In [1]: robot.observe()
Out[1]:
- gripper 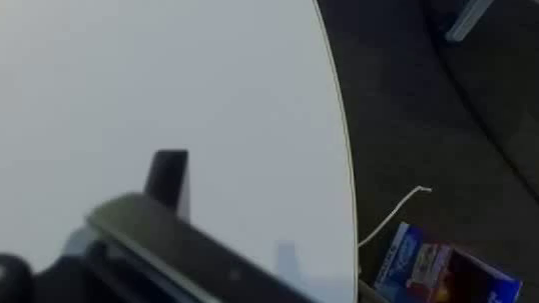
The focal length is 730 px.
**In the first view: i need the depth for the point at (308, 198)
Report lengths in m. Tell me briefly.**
0.406 m.

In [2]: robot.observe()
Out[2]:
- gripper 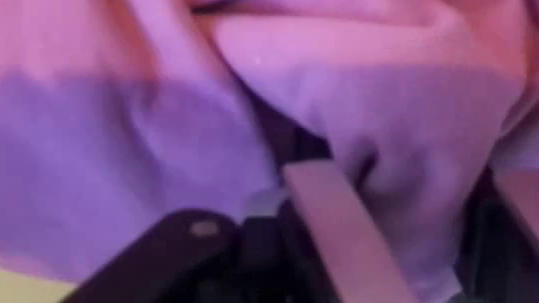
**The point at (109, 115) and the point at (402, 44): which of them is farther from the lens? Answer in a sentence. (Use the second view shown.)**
The point at (109, 115) is deeper.

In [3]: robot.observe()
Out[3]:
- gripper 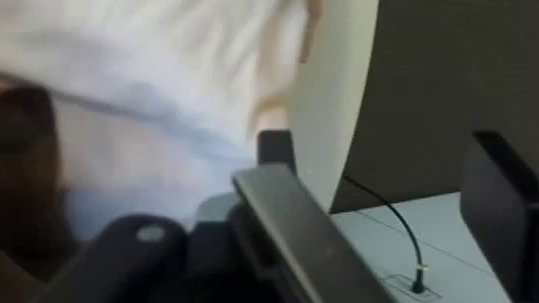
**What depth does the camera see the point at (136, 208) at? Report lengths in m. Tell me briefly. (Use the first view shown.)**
0.121 m or so.

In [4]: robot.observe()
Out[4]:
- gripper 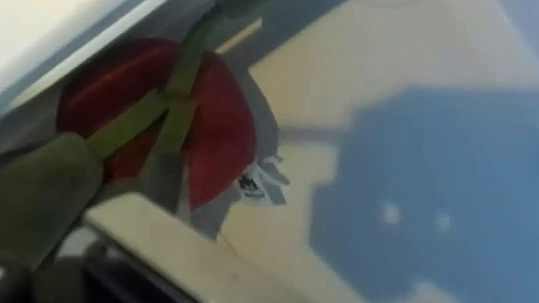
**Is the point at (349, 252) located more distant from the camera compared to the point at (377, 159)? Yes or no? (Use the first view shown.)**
no

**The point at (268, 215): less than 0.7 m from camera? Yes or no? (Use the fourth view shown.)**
yes

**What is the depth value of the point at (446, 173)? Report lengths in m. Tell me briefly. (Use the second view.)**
Approximately 0.138 m.

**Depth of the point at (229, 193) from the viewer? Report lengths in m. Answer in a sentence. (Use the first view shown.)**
I'd say 0.395 m.

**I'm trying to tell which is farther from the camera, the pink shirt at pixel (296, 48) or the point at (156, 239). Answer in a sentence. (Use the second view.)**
The pink shirt at pixel (296, 48), it's more distant.

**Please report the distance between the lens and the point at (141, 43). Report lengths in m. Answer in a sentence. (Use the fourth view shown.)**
It's about 0.309 m away.

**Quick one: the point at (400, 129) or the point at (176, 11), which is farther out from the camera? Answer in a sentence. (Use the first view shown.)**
The point at (400, 129) is further.

